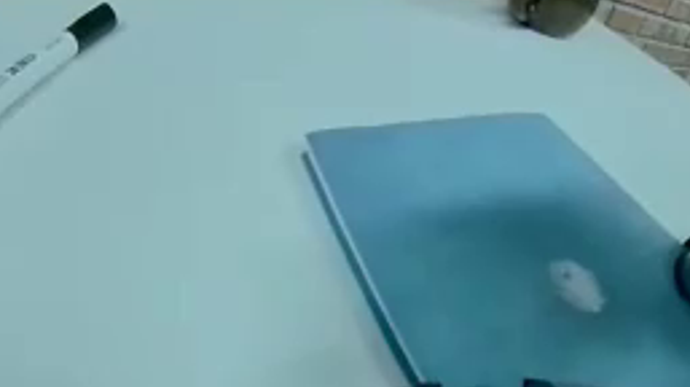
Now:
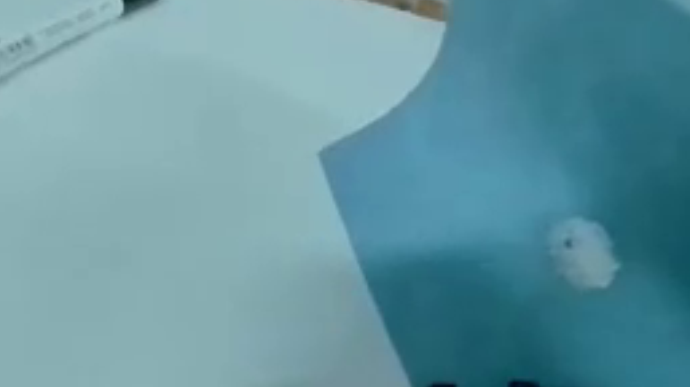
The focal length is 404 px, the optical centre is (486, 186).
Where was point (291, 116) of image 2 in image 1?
[244, 127]
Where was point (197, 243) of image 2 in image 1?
[145, 294]
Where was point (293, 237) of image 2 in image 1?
[245, 270]
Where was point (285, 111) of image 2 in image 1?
[238, 122]
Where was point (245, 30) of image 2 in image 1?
[197, 39]
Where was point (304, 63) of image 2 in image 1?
[261, 62]
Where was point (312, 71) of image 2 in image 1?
[269, 69]
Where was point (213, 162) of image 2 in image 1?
[159, 198]
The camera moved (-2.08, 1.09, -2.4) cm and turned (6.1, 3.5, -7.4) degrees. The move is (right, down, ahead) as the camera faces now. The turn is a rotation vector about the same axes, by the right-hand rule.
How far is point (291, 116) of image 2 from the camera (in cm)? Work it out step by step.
Match in image 1: (244, 127)
Lens distortion: too large to triangulate
Depth by eye ≈ 18.8 cm
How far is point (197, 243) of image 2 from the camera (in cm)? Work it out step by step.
Match in image 1: (145, 294)
Lens distortion: too large to triangulate
Depth by eye ≈ 11.4 cm
